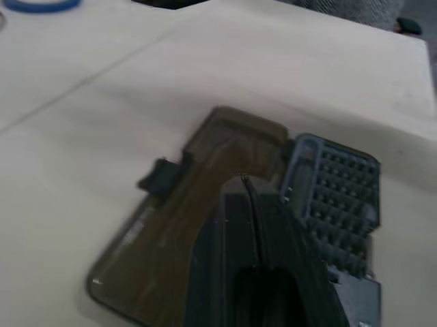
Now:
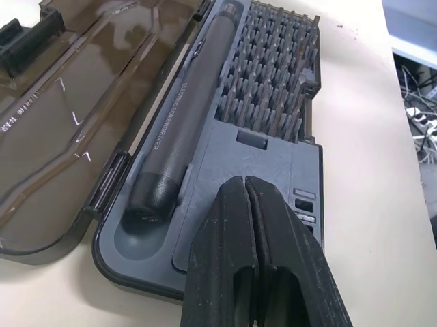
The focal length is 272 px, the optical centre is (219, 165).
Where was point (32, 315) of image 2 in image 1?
out of view
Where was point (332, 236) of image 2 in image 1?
out of view
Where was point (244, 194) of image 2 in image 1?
on the gripper
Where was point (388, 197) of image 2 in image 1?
out of view
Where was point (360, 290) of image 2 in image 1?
out of view
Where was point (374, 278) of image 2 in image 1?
out of view
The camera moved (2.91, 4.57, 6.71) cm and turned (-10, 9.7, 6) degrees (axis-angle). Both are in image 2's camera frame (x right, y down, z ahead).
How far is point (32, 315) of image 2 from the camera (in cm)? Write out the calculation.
Match in image 1: out of view, so can't triangulate
Depth by eye ≈ 8.2 cm
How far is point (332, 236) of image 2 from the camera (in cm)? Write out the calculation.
Match in image 1: out of view, so can't triangulate
Depth by eye ≈ 11.6 cm
